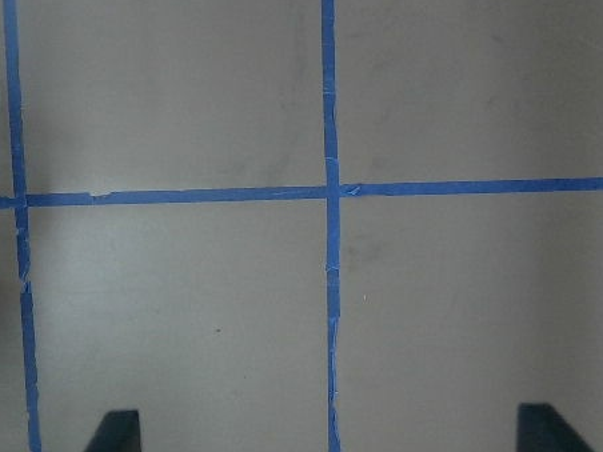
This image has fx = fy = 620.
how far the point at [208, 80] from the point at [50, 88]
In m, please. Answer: 0.122 m
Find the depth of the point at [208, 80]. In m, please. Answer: 0.469 m
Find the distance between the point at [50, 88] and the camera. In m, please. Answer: 0.464 m
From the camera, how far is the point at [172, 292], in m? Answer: 0.489 m
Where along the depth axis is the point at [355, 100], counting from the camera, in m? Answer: 0.477 m
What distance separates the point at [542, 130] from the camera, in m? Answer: 0.487 m
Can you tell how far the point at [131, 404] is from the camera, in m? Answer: 0.498 m
